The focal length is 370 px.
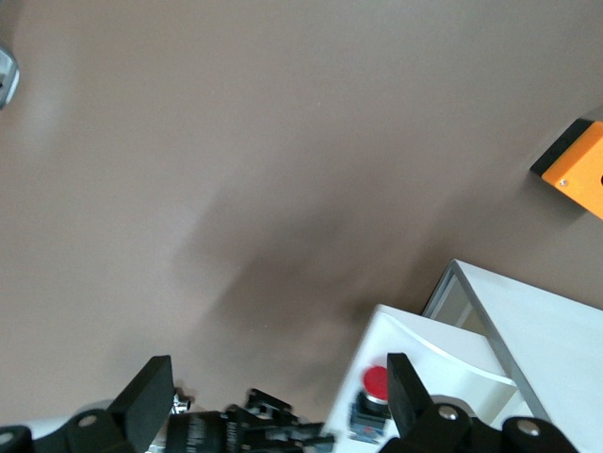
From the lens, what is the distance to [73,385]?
0.71 meters

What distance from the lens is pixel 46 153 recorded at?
509mm

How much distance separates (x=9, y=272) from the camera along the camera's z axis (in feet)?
2.01

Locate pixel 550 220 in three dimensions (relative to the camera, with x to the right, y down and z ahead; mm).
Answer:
(302, -9, 442)

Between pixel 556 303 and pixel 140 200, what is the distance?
56.4 centimetres

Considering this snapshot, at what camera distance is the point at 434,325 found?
1.123ft

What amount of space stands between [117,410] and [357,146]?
384mm

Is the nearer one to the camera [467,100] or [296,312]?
[467,100]

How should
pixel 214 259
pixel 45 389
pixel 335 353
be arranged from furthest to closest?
pixel 45 389 > pixel 335 353 > pixel 214 259

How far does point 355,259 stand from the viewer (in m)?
0.51

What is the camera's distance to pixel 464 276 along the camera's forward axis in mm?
436

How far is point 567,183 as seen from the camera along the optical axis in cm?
36.4

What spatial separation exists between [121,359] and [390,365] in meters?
0.66

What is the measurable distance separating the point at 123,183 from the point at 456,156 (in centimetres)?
44.2

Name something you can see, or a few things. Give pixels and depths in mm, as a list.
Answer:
- button [376, 382]: 371 mm

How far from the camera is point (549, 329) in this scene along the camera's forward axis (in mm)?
368

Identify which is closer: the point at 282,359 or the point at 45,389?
the point at 282,359

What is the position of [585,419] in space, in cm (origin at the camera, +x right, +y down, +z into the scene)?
(19.7, 13.4, 25.4)
